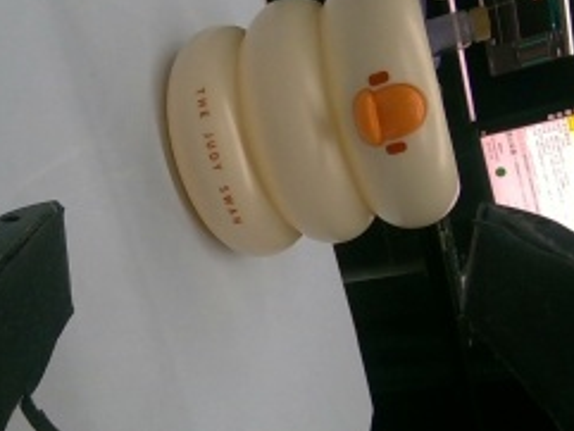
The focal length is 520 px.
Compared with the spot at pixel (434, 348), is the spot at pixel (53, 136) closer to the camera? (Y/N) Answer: Y
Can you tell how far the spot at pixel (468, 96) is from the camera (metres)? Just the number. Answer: 1.5
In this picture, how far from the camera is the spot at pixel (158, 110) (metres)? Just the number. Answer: 0.2
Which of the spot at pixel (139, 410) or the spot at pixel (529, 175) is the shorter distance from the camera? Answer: spot at pixel (139, 410)
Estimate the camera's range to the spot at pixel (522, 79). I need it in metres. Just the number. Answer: 1.5
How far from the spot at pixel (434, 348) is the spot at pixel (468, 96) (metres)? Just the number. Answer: 0.8
